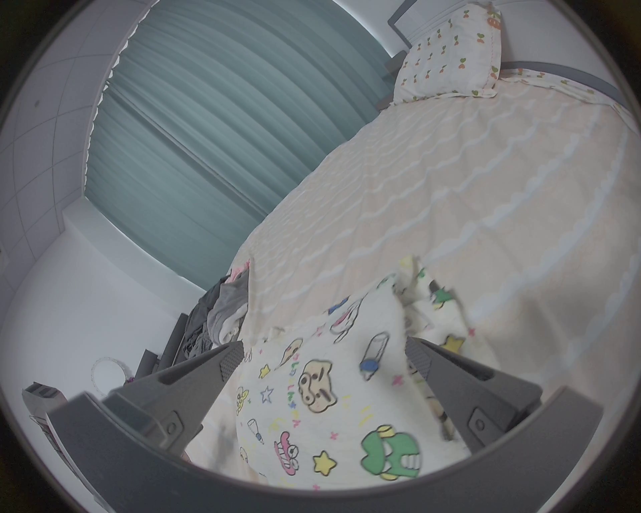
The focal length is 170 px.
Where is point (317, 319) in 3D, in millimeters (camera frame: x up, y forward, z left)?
(-85, 227, 3)

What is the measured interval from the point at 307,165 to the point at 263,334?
1.36 meters

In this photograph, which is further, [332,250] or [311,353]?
[332,250]

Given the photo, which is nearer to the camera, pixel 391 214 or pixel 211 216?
pixel 391 214

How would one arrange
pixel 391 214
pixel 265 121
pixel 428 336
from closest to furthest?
pixel 428 336
pixel 391 214
pixel 265 121

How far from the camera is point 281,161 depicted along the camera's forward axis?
1298mm

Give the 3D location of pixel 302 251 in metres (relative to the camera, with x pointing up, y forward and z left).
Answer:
(0.014, 0.442, 0.046)

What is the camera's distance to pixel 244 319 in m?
0.48

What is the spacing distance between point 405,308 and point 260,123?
1527mm

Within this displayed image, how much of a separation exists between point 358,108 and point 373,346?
5.094 ft

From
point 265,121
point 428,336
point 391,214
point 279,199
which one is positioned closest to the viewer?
point 428,336

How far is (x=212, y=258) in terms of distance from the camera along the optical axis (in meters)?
1.89

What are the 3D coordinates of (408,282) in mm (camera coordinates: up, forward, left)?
(-26, 163, -89)

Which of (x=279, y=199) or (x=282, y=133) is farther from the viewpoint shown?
(x=279, y=199)

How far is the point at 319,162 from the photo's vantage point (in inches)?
52.05

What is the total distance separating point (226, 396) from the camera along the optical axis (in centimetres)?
30.1

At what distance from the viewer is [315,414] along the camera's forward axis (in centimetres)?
12.0

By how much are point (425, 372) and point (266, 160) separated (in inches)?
61.45

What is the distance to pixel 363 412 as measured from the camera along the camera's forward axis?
0.10 m

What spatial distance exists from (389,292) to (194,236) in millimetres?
2152

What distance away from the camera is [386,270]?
0.22 meters

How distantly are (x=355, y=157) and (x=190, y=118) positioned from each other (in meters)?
1.47

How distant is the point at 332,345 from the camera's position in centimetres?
15.2
